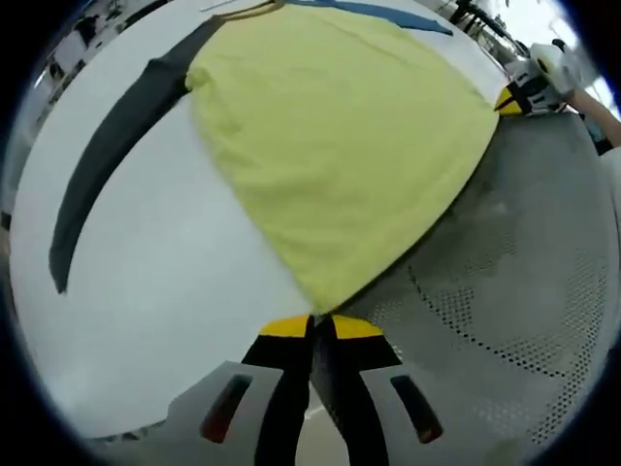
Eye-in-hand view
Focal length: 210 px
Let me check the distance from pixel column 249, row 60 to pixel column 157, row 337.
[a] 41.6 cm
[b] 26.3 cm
b
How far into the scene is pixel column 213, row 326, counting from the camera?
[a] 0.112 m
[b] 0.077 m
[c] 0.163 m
a
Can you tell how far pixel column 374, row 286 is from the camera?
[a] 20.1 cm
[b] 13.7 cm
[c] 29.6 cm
b
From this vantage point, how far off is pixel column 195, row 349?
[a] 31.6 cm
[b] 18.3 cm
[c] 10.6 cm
c
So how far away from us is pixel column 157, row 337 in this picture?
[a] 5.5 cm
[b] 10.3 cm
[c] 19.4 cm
b
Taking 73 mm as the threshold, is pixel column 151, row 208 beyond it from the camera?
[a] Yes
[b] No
a
